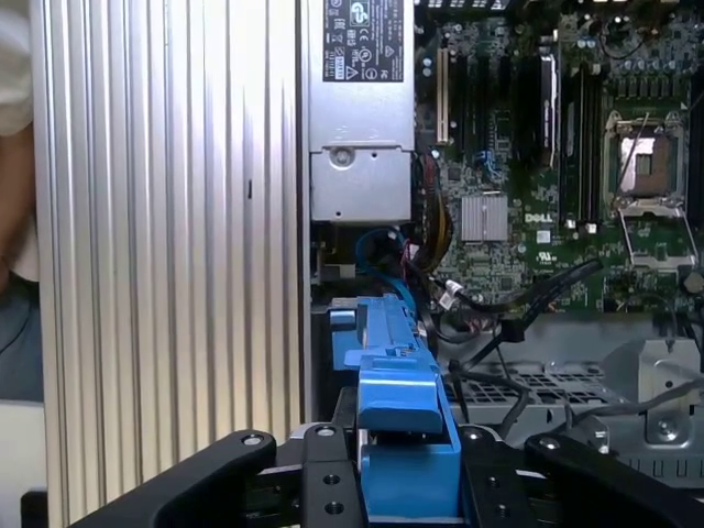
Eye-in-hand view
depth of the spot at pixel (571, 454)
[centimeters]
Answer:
Roughly 10.5 centimeters.
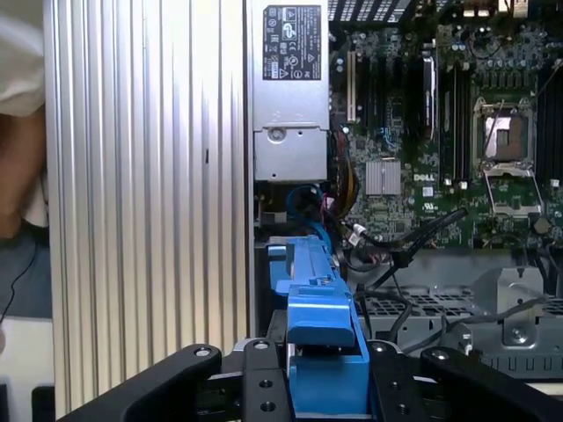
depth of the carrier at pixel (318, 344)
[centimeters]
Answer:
Roughly 10.6 centimeters.
